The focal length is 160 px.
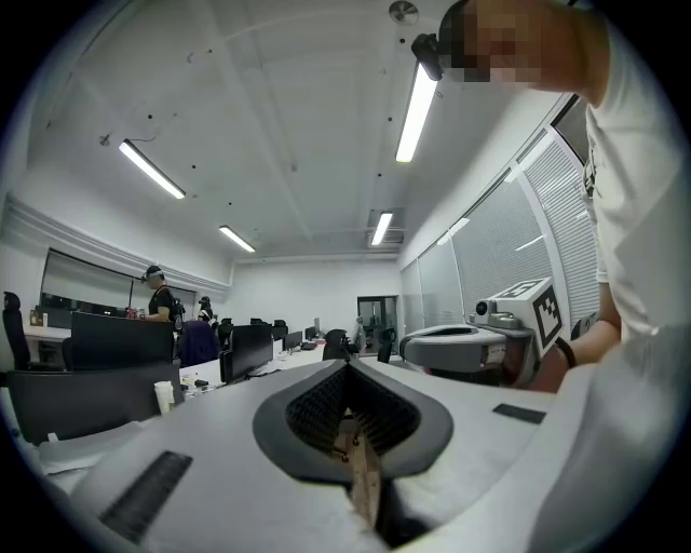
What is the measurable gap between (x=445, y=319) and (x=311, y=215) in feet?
11.639

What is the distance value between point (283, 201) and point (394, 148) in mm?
2411

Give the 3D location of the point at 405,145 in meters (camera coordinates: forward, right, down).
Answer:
(1.382, 0.615, -1.370)

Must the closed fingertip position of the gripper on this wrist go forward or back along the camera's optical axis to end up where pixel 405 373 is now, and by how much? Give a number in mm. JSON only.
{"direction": "back", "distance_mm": 28}

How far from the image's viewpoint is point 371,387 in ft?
0.261

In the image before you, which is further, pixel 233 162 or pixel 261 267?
pixel 261 267

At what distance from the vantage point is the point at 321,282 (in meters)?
4.594

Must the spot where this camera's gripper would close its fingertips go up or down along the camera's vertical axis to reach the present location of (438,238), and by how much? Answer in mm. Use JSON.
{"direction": "up", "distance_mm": 664}

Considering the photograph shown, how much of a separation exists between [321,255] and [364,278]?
1384 mm

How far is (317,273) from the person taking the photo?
4656mm

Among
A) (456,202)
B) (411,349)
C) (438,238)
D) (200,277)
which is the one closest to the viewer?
(411,349)

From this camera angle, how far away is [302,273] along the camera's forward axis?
464.5 cm

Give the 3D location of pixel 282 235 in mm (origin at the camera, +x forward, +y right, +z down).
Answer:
(4443, -1847, -1154)

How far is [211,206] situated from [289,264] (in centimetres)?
256.7

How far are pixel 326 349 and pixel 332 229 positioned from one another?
3326mm

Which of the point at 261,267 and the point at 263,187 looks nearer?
the point at 263,187

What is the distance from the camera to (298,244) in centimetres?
481.4

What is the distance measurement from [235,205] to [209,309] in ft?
7.629

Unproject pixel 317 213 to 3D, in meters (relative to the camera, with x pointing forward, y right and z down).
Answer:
(3.734, -0.685, -1.506)

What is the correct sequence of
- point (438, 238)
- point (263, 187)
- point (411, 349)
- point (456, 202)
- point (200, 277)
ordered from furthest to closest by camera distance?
1. point (200, 277)
2. point (263, 187)
3. point (438, 238)
4. point (456, 202)
5. point (411, 349)

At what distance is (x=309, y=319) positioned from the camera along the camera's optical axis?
4329 millimetres

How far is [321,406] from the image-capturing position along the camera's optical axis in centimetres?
7.2

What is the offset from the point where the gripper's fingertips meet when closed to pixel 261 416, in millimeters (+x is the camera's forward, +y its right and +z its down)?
(-67, -38, -4)

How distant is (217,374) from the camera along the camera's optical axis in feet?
3.652

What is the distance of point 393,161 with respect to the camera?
2.536 metres

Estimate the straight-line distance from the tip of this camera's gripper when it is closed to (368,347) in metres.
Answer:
4.876
